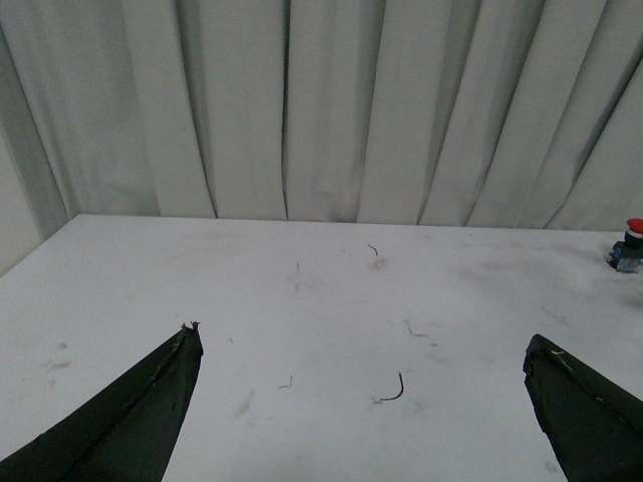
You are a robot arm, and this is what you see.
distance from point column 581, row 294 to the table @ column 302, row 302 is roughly 15 inches
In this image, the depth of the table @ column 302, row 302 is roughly 20 inches.
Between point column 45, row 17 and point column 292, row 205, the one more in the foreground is point column 45, row 17.
